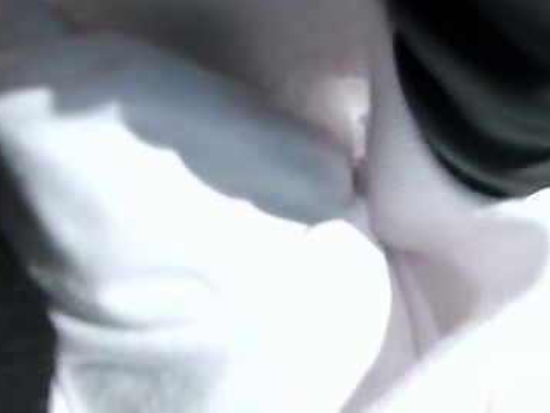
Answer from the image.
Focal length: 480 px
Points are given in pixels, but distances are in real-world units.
The spot at (83, 74) lies at a distance from the spot at (170, 386) of about 44 mm.
The direct distance between the spot at (127, 384) and the spot at (543, 49) works out to 71 mm.
The photo places the spot at (127, 384) at a depth of 68 mm.
Straight-line distance, the spot at (116, 152) to the spot at (77, 66): 12 mm.
